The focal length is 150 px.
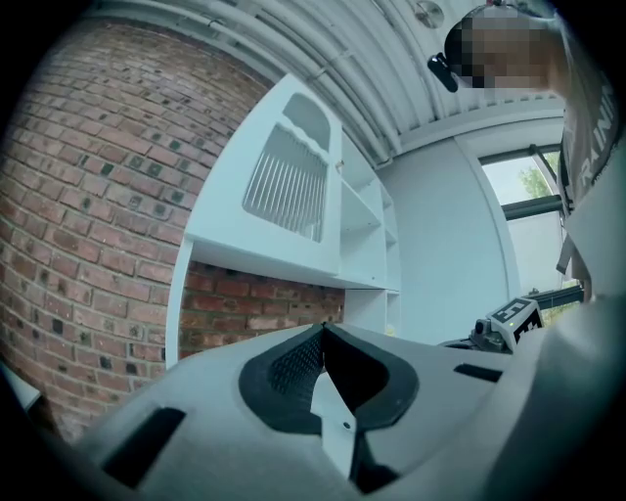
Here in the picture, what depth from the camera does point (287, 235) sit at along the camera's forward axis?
253mm

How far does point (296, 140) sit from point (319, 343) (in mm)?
406

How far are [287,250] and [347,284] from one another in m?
0.34

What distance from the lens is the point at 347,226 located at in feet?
2.53

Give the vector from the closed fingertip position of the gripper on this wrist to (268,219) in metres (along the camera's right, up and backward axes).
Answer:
(-0.091, 0.104, -0.125)

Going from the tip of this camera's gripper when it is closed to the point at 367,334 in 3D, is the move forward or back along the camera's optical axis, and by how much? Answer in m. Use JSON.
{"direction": "back", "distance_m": 0.021}

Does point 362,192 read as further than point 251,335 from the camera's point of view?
Yes

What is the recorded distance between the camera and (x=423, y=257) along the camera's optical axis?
1036 millimetres

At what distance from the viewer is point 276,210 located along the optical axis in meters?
0.25

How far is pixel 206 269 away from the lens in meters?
0.39

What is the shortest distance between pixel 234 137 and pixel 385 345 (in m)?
0.33

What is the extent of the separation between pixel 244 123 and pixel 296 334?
337mm

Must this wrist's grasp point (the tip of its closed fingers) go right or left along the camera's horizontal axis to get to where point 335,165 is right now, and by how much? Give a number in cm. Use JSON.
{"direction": "right", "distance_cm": 4.5}

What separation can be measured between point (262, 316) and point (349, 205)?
55.8 centimetres

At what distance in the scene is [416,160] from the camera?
1241 mm

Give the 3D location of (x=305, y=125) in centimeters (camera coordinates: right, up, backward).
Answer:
(-3.7, 35.5, -34.7)

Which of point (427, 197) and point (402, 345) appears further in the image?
point (427, 197)

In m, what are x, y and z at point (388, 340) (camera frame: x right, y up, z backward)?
(0.042, -0.054, -0.076)

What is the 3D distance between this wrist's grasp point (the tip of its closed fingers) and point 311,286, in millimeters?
613

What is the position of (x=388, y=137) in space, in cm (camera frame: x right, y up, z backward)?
(61.3, 99.1, -103.8)

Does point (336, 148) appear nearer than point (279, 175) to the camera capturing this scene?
No

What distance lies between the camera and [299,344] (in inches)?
2.99

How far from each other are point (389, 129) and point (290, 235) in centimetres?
137.3

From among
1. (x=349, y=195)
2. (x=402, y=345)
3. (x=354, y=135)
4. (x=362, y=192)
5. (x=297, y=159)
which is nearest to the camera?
(x=402, y=345)

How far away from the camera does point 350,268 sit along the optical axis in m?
0.77

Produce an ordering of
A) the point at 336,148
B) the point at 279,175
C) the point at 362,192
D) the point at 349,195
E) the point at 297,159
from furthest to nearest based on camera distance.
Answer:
the point at 362,192 → the point at 349,195 → the point at 336,148 → the point at 297,159 → the point at 279,175

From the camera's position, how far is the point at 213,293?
15.65 inches
